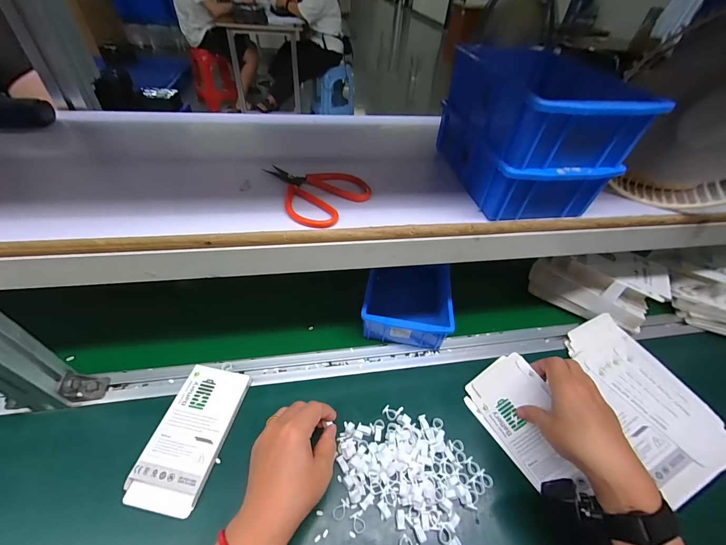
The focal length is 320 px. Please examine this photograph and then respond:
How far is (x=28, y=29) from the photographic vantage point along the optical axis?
39.1cm

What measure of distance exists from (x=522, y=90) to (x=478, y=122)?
0.07 m

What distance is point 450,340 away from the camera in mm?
509

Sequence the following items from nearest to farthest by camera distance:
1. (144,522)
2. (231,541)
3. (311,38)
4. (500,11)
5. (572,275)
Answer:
(231,541) → (144,522) → (572,275) → (500,11) → (311,38)

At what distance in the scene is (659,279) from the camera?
1.669 feet

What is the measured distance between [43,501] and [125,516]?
0.09 meters

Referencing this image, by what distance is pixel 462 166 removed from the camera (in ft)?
1.26

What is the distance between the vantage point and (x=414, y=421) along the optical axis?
404 millimetres

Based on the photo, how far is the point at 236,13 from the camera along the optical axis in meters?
2.04

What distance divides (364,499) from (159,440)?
0.24 m

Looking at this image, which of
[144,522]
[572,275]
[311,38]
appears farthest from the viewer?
[311,38]

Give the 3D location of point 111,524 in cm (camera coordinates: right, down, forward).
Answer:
(-25.4, 25.4, 31.8)

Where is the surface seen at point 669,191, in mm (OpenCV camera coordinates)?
(391, -103, 403)

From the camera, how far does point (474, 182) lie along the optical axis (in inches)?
14.22

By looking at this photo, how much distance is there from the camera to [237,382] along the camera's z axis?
0.41 meters

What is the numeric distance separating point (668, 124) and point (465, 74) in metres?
0.24

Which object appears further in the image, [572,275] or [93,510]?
[572,275]

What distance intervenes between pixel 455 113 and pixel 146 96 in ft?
8.77

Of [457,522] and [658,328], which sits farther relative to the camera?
[658,328]

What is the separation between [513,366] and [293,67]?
8.392 ft

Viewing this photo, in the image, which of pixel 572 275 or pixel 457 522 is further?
pixel 572 275

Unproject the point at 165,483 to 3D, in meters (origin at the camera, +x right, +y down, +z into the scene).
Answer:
(-0.210, 0.224, 0.337)

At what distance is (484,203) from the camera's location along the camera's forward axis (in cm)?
34.7
